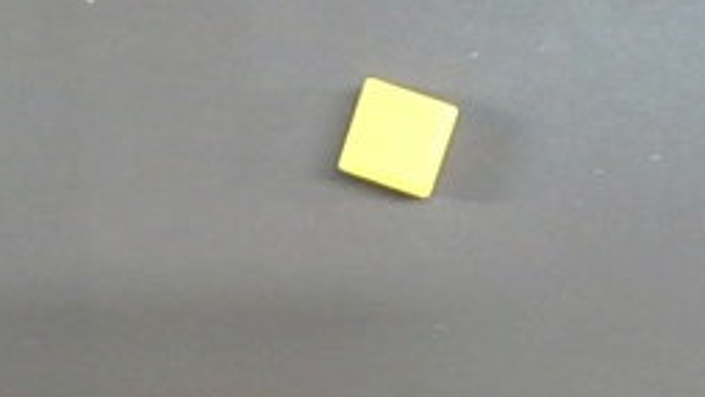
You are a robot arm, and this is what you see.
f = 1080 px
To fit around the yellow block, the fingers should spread 5 cm.
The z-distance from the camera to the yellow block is 57 cm.
